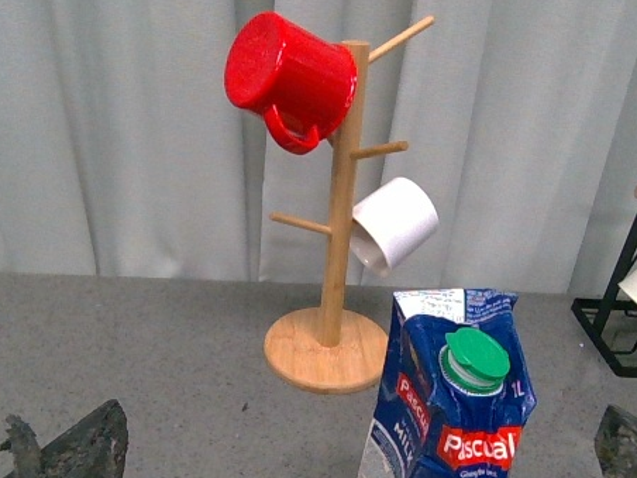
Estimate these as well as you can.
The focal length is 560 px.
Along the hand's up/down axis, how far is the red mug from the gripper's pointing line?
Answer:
0.020 metres up
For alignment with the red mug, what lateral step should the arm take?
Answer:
0.021 metres to the left
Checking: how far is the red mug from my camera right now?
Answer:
~0.371 metres
